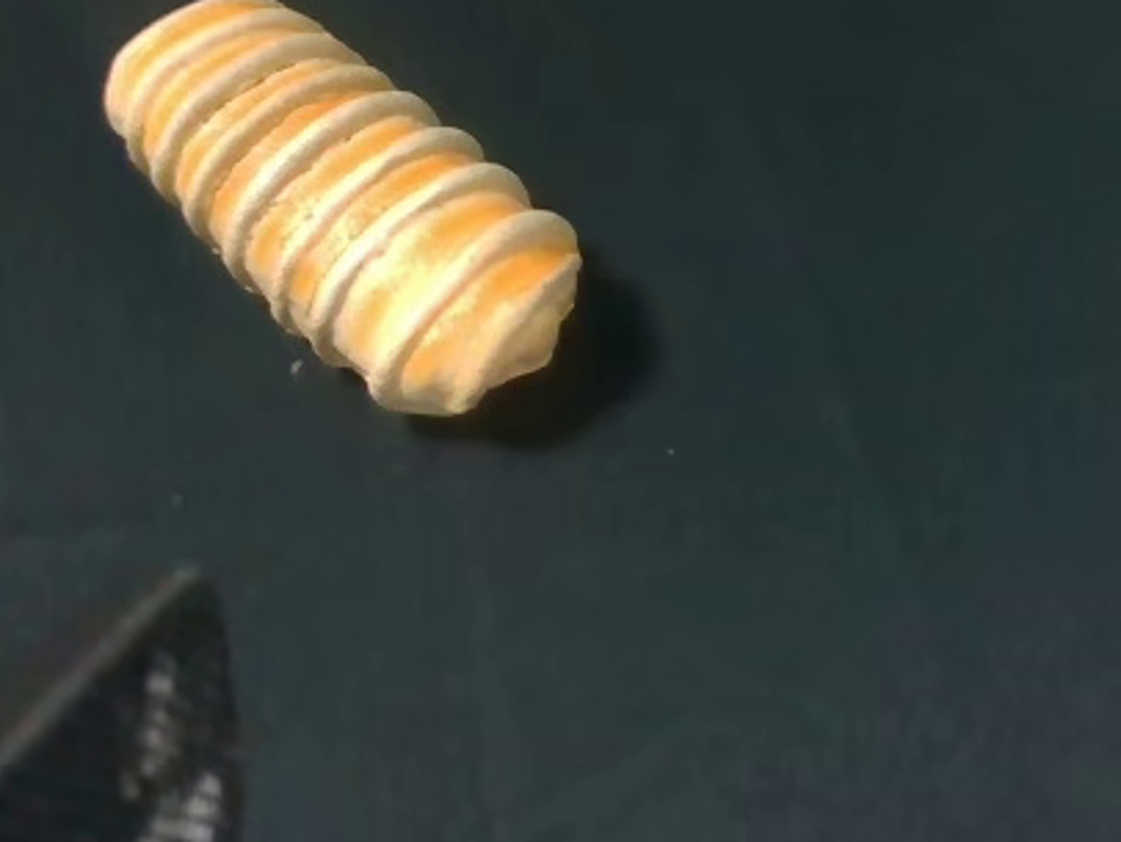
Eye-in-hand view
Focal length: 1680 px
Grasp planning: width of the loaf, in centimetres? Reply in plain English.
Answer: Measured across, the loaf comes to 6.2 centimetres.
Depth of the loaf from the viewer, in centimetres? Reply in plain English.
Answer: The distance from the camera to the loaf is 39.3 centimetres.
